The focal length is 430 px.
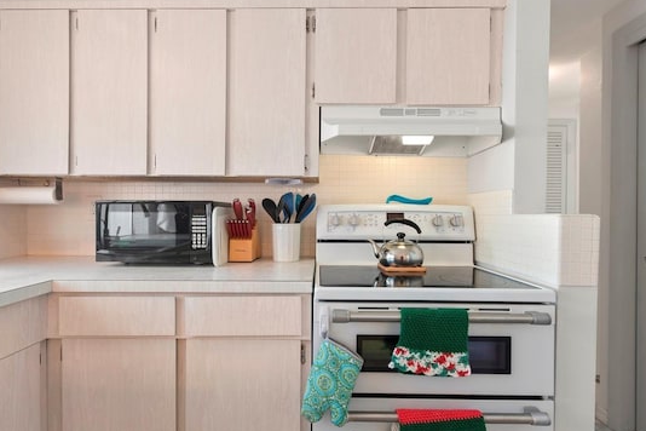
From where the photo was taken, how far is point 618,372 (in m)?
2.37

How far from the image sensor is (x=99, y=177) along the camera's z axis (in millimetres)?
2053

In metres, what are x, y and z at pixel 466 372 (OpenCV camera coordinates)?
(0.47, 0.51, 1.41)

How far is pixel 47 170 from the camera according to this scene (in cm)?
196

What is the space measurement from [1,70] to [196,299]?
1.44 metres

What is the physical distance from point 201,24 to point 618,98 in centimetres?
224

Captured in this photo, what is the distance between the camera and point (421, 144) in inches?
79.3

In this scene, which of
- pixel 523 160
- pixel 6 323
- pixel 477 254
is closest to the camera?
pixel 6 323

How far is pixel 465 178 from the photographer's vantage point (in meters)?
2.31

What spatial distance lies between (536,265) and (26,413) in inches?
75.2

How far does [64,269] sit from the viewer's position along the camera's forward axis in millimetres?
1807

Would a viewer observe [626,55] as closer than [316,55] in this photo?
No

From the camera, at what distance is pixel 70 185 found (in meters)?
2.28

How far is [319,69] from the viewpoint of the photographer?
1917 millimetres

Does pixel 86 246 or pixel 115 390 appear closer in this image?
pixel 115 390

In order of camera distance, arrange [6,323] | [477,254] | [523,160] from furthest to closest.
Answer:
[477,254], [523,160], [6,323]

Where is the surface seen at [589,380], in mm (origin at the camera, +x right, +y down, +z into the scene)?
(897, 555, 1455)

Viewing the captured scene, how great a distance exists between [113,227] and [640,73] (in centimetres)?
281

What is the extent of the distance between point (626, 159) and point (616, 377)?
47.1 inches

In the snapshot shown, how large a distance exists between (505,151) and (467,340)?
2.91 feet

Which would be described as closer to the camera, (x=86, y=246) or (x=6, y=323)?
(x=6, y=323)

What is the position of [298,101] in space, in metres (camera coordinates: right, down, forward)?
(-0.11, -0.52, 1.93)

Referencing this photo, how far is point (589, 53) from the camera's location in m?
2.89
